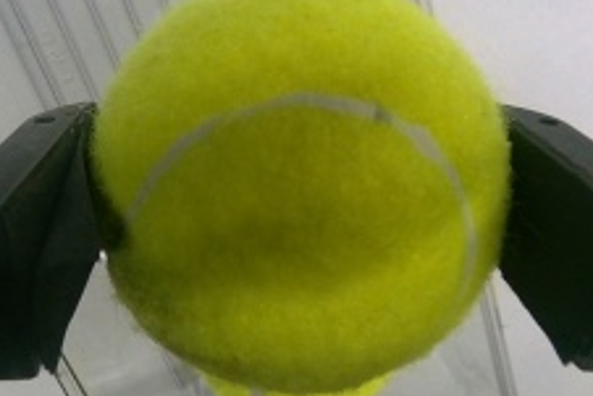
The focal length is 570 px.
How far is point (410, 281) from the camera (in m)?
0.09
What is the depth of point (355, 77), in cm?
7.9
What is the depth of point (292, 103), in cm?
7.9
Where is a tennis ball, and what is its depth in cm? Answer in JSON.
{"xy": [300, 142], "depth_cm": 8.0}
